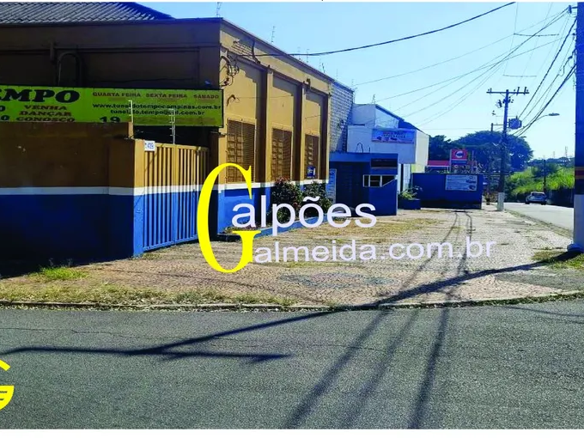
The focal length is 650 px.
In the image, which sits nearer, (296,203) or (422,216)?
(296,203)

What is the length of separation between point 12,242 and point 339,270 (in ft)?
21.6

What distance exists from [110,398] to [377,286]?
5863 mm

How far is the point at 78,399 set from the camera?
5.17m

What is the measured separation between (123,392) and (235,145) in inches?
539

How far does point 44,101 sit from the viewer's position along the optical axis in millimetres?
16141

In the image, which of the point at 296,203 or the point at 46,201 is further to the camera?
the point at 296,203

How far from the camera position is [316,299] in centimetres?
928

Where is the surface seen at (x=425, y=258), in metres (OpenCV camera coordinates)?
(2.90, 0.85, 13.98)

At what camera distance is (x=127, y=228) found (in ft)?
42.6

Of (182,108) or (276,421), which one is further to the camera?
(182,108)

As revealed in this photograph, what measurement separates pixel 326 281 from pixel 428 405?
5807mm

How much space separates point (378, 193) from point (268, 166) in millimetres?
11458

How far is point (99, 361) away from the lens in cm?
620

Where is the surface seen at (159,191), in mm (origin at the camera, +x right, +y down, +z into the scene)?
(-2848, -599, 13911)

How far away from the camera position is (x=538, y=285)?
10.5 meters

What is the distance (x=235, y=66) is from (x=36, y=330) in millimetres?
11981

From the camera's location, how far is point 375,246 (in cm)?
1615

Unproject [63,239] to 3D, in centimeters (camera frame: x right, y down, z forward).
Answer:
(-464, 41, 1323)

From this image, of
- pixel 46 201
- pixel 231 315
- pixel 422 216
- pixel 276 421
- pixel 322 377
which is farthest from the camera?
pixel 422 216

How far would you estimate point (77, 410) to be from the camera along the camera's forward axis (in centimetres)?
497

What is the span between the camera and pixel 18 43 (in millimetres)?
18309

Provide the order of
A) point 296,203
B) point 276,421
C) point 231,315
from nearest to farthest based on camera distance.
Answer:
point 276,421 → point 231,315 → point 296,203
